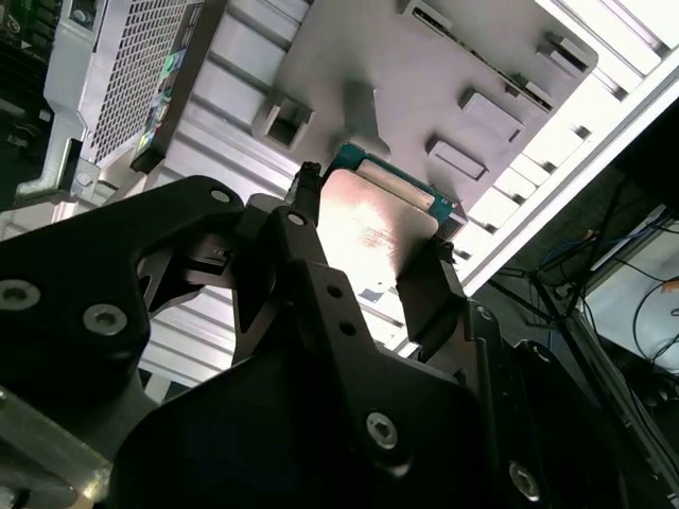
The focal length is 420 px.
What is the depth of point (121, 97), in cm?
25.3
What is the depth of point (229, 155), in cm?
39.6
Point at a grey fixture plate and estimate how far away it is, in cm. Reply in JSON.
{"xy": [422, 76], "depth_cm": 34.4}
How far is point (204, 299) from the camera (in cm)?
49.8
